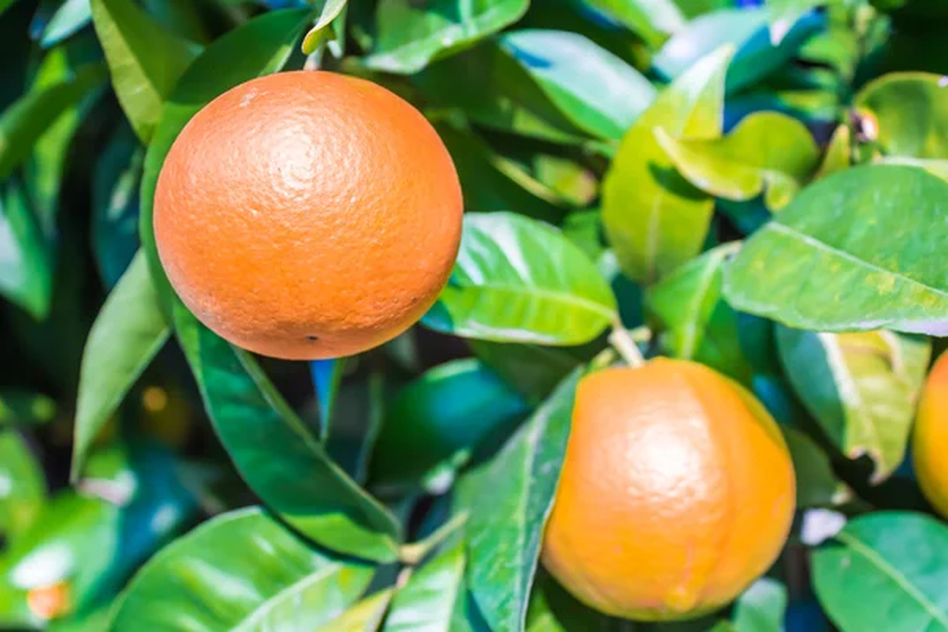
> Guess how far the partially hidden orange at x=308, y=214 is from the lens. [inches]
12.7
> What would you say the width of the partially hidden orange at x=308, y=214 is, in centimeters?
7.7
